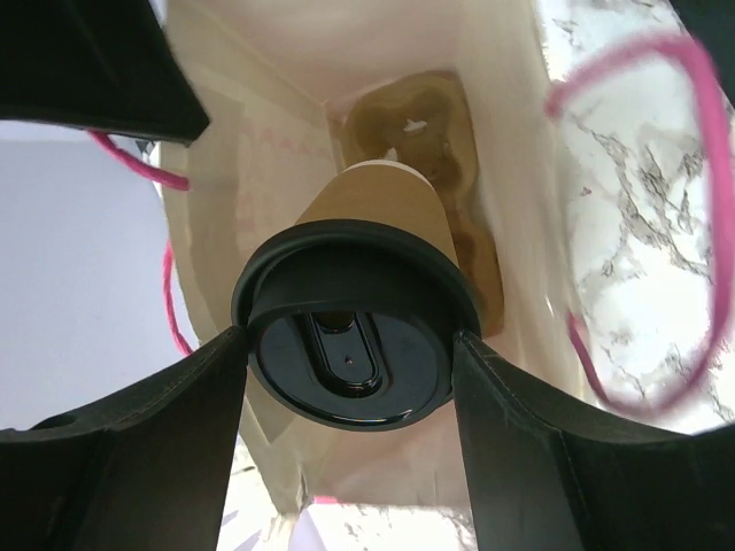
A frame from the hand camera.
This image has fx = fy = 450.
Prompt: Give a pixel on a tan paper cup, and its distance along the optical axis in inches.
Response: [379, 201], 6.5 in

Prompt: Okay, how far behind the black lid @ [345, 344] does the surface at [223, 122] sit?
Response: About 2.5 in

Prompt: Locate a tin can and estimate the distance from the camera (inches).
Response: I don't see any tin can in this image.

